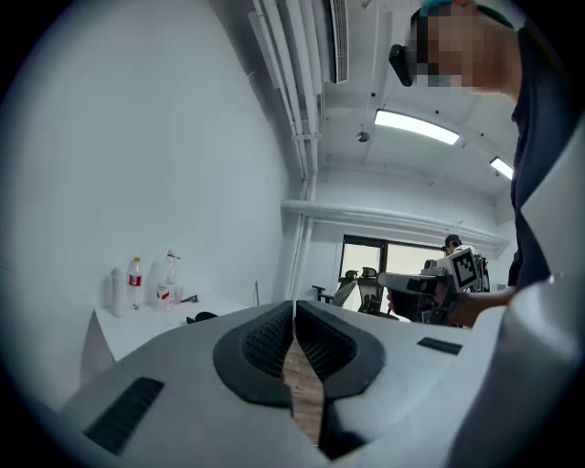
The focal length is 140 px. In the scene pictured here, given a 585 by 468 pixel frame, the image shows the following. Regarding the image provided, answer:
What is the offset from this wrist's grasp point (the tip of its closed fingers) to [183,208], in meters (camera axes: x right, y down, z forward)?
(-0.674, -0.203, 0.587)

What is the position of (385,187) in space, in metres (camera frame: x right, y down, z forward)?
(1.889, -0.942, 2.454)

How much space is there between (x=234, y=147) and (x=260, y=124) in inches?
23.68

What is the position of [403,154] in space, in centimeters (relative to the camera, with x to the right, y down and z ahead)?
(218.5, -158.2, 207.5)

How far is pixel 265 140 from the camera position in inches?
60.19

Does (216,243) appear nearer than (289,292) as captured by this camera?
Yes

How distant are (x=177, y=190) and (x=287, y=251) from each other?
82.73 inches

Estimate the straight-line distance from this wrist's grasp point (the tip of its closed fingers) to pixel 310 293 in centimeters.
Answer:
253.5

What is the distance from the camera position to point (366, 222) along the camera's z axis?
248.3cm

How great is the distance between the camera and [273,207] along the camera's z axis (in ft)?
6.86

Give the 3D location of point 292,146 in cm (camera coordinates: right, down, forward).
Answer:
(-2.6, -160.8, 229.9)

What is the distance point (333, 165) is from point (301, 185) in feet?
2.83

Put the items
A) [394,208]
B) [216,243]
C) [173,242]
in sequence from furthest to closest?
[394,208], [216,243], [173,242]

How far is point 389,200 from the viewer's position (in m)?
2.37

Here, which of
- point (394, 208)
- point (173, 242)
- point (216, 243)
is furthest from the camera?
point (394, 208)

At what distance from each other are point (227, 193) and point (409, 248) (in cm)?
348.6

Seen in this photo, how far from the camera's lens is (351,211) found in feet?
7.12

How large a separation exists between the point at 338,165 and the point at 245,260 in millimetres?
2665

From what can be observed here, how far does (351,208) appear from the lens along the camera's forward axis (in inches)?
85.34

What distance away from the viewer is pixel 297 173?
2.73 m

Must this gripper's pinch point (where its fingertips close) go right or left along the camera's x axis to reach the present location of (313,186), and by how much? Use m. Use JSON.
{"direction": "right", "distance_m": 0.345}

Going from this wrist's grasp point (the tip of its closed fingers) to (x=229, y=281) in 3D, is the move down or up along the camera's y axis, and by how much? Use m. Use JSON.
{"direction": "down", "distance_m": 0.416}

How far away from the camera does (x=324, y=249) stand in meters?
2.57

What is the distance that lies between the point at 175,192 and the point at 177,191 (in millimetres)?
13

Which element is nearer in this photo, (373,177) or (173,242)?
(173,242)

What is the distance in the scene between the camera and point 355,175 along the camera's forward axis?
8.643ft
